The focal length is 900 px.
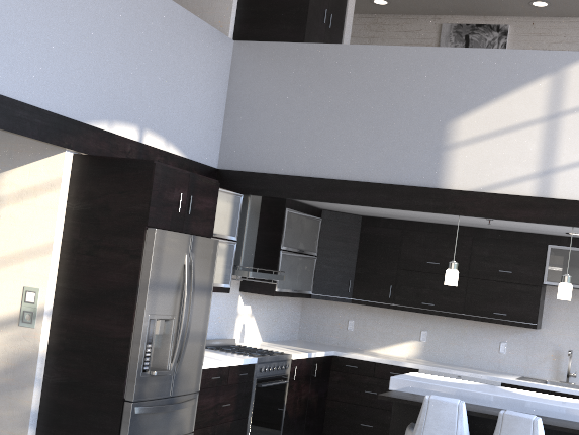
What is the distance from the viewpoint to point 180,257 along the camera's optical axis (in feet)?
19.3

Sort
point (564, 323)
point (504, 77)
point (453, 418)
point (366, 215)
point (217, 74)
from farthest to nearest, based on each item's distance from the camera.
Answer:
point (366, 215)
point (564, 323)
point (217, 74)
point (504, 77)
point (453, 418)

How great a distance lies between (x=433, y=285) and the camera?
8.85 metres

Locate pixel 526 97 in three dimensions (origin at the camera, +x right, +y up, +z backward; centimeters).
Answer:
(178, 90, -671)

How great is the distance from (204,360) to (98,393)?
105cm

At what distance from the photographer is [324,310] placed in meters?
9.63

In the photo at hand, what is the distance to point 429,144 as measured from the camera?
697 cm

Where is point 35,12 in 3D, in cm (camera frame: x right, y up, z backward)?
(-150, 121, -546)

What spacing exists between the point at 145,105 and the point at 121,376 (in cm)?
206

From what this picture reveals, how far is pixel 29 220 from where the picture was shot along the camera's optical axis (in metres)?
5.89

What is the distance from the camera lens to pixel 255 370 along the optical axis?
23.6 feet

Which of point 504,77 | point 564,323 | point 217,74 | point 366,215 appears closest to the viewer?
point 504,77

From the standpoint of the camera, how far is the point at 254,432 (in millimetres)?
7281

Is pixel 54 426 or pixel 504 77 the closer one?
pixel 54 426

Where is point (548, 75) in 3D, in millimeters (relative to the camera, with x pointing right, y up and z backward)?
(1929, 1057, -6670)

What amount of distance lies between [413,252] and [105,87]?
3955 millimetres

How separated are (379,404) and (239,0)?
3963 mm

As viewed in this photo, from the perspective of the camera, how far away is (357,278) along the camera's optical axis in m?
9.18

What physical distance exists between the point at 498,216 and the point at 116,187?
282cm

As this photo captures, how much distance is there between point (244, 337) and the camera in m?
8.49

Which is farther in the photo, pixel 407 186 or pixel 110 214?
pixel 407 186

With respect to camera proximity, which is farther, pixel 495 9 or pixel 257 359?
pixel 495 9

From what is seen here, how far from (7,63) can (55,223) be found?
107 cm
